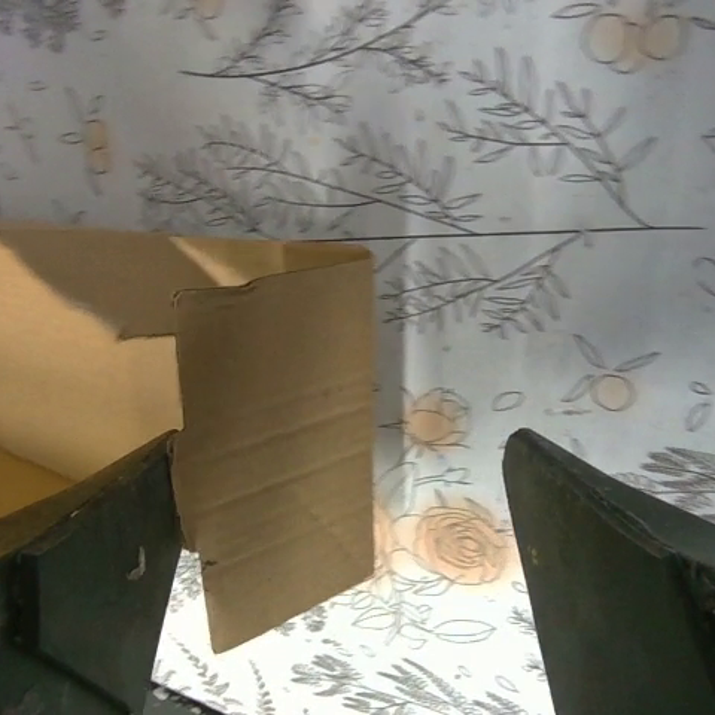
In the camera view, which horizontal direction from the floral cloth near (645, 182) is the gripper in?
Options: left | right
left
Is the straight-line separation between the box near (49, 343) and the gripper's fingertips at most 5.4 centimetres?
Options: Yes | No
No
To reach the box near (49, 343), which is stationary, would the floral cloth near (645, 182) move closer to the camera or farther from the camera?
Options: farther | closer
farther
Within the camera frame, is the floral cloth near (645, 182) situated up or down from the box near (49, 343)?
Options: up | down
up
